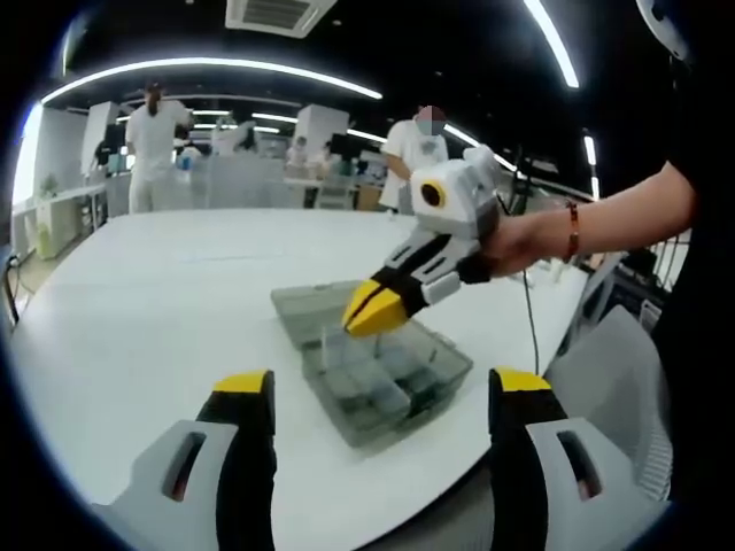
Hey, which is nearer the camera, the surface at (296, 270) or the surface at (467, 379)? The closer one is the surface at (467, 379).
What's the depth of the surface at (498, 366) in this frame? Roughly is fine. The camera is 32 cm from the surface at (498, 366).
Out of the surface at (363, 85) and the surface at (474, 441), which is closer in? I'd say the surface at (474, 441).
Of the surface at (308, 95) and the surface at (293, 388), which is a longer way from the camera? I'd go with the surface at (308, 95).
The surface at (293, 388) to the surface at (296, 270), how far? Roughly is fine. Just about 32 cm.
How much is the distance from the surface at (363, 85) to the surface at (467, 379)? Roughly is fine. It comes to 444 cm.
